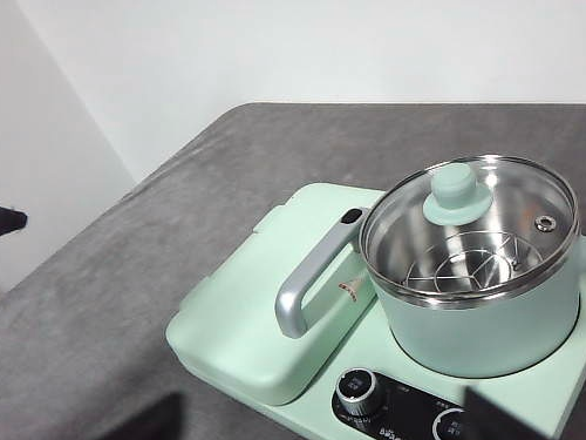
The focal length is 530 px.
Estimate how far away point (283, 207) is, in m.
0.61
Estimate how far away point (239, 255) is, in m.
0.56
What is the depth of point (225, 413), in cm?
53.3
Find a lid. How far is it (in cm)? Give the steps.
Position in the image: (476, 229)
Endpoints: (364, 258), (576, 205)
Size in the image = √((576 - 364)² + (258 - 205)²) = 219 px
Physical size ≈ 15.1 cm
Depth = focal length × physical size / size in the image = 530 × 15.1 / 219 = 36.5 cm
